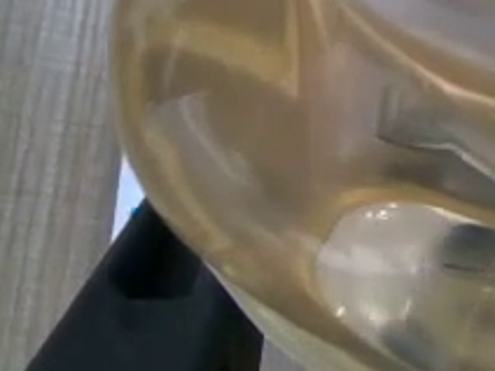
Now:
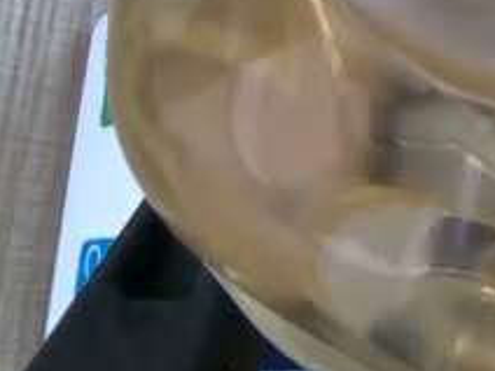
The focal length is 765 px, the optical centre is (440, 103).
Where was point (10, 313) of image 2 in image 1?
[75, 269]
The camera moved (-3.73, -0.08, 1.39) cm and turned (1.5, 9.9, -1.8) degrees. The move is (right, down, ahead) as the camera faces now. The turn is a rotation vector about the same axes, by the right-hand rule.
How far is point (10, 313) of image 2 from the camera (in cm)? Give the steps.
In image 1: (75, 269)
Lens distortion: small
Without the rotation = (75, 269) rotated by (-1.5, -9.9, 1.8) degrees = (-113, 294)
Disparity in x = -113 - 10 = -123 px
Pixels from centre = -113 - 440 = -553 px
Depth = (focal length * move right - pixels from centre * move ahead) / disparity = (765 * (-3.73) - (-553) * 1.39) / (-123) = (-2853.45 - (-768.67)) / (-123) = -2084.78 / (-123) = 16.9 cm
